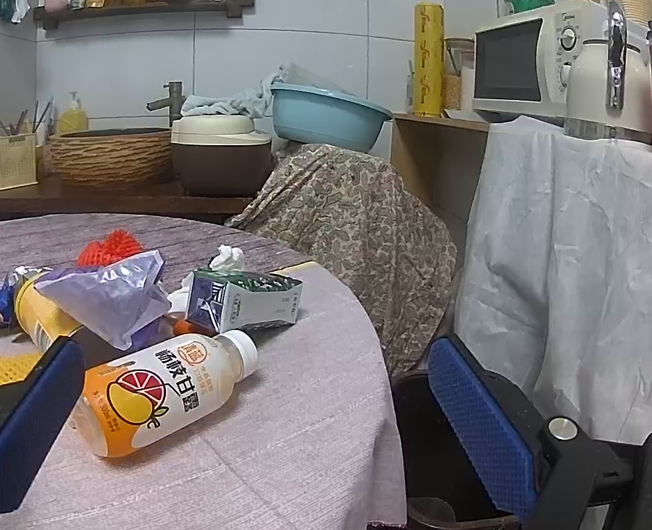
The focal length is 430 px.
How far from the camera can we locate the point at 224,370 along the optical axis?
28.9cm

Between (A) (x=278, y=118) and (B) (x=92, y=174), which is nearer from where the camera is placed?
(B) (x=92, y=174)

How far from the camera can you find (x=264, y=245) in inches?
25.69

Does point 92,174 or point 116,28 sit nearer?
point 92,174

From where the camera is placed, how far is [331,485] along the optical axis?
24.9 centimetres

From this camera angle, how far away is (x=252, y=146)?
928 mm

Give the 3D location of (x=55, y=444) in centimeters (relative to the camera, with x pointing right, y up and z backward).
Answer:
(-17.9, -13.2, -23.4)

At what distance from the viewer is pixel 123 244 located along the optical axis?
18.59 inches

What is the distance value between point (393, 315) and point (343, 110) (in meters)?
0.54

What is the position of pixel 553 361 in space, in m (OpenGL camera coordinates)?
(0.333, -0.146, -0.547)

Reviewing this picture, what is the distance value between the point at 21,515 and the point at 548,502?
0.26m

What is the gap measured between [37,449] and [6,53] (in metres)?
1.41

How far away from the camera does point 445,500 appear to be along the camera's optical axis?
2.332 ft

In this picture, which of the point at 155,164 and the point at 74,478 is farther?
the point at 155,164

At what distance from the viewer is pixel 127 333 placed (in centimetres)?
26.3

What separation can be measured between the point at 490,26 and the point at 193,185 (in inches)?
33.86

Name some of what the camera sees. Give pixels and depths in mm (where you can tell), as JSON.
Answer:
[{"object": "milk carton", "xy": [245, 299], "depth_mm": 353}, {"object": "white-draped counter", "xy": [637, 254]}, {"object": "orange juice bottle", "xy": [165, 393], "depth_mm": 244}, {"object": "microwave", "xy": [533, 60], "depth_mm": 774}, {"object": "dark bin", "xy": [453, 469], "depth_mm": 690}]

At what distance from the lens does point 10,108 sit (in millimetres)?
998
